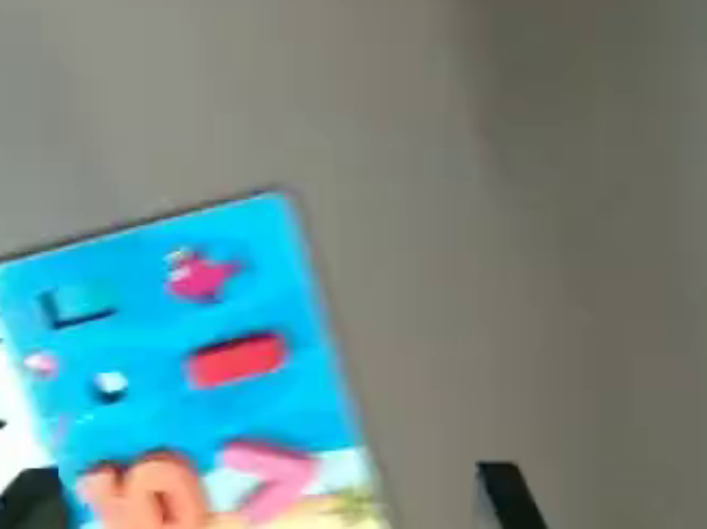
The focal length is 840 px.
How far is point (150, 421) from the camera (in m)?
0.309
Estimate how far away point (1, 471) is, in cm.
31.5
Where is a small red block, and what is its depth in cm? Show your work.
Position in the image: (248, 356)
Opposite edges: (190, 373), (284, 347)
Size in pixels = sqrt((284 - 190)^2 + (373 - 347)^2) = 98 px
True size ≈ 3.6 cm
Distance from the camera = focal length * true size / size in pixels = 840 * 3.6 / 98 = 30.9 cm
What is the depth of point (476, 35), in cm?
28.0
